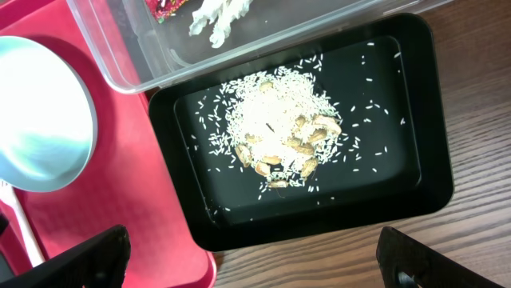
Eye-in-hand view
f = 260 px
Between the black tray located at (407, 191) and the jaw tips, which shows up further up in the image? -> The black tray located at (407, 191) is further up in the image.
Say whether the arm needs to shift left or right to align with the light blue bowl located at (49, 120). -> Left, judging by the image.
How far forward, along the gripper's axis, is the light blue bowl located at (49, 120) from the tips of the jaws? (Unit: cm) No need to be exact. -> It's 23 cm.
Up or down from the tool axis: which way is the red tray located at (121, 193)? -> In the gripper frame, the vertical direction toward the red tray located at (121, 193) is down.
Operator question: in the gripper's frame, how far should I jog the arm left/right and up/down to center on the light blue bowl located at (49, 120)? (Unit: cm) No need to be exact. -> Move 25 cm to the left and 4 cm down.
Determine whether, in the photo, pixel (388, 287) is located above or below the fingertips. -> In the photo, pixel (388, 287) is below the fingertips.
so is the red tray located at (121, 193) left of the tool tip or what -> yes
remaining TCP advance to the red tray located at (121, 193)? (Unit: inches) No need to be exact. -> Looks like 8 in.
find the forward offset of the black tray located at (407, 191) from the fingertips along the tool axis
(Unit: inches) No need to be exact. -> Approximately 6 in.
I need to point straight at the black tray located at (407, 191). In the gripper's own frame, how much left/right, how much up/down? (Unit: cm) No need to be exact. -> The in-plane displacement from the gripper axis to the black tray located at (407, 191) amounts to 17 cm to the right and 9 cm down.
